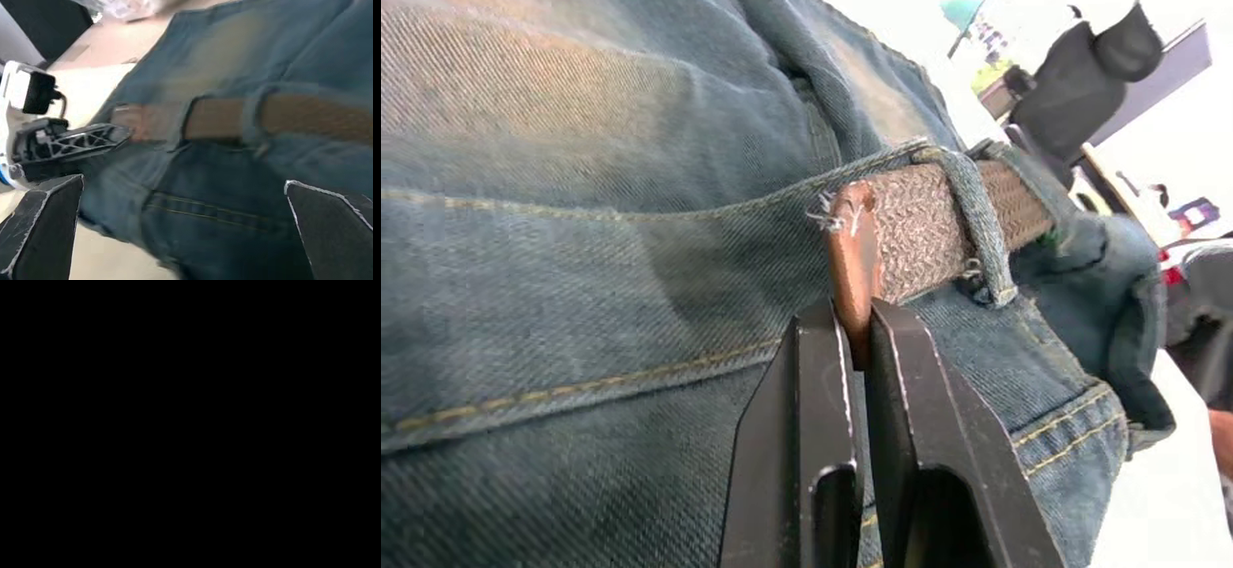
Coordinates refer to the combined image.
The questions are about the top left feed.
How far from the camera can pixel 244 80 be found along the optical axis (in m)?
0.293

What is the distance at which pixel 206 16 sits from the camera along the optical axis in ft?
1.437

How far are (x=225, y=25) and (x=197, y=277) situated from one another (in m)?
0.317

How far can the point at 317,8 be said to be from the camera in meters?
0.313

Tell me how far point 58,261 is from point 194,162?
145 mm

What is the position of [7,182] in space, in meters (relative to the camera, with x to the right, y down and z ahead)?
(-0.154, 0.036, 0.256)

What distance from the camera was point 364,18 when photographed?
0.856 feet

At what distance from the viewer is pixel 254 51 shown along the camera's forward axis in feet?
1.051

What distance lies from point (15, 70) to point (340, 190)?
25.1 cm

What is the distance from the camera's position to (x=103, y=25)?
72.4 cm

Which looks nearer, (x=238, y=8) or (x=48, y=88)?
(x=48, y=88)

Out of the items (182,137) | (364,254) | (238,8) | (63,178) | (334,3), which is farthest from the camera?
(238,8)

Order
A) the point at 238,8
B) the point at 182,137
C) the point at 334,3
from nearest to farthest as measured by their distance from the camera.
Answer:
the point at 182,137 → the point at 334,3 → the point at 238,8

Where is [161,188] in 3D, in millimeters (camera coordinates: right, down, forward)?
(-18, 33, 213)

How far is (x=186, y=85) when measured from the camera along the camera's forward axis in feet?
1.116

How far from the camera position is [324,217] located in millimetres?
85

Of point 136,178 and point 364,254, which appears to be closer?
point 364,254

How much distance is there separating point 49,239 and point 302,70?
23.4 centimetres

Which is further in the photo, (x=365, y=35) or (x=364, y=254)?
(x=365, y=35)

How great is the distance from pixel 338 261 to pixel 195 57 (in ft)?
1.068

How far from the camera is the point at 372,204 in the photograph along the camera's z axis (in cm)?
7.8

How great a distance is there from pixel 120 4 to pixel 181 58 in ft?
0.840

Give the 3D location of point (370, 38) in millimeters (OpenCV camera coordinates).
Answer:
(138, -76, 242)
